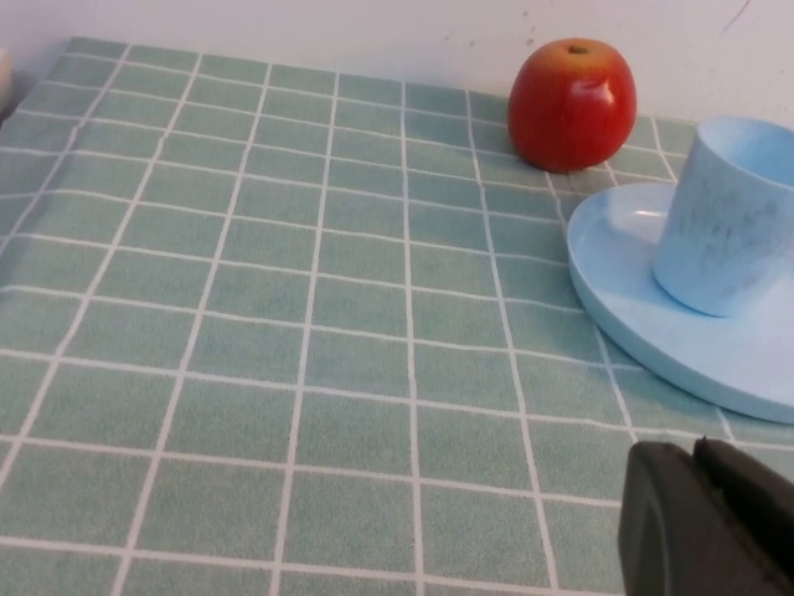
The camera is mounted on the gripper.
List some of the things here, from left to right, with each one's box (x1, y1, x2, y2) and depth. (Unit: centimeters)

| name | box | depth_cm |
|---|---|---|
| red apple | [507, 38, 636, 173] | 46.6 |
| light blue plate | [567, 183, 794, 423] | 37.4 |
| light blue cup | [654, 117, 794, 317] | 36.9 |

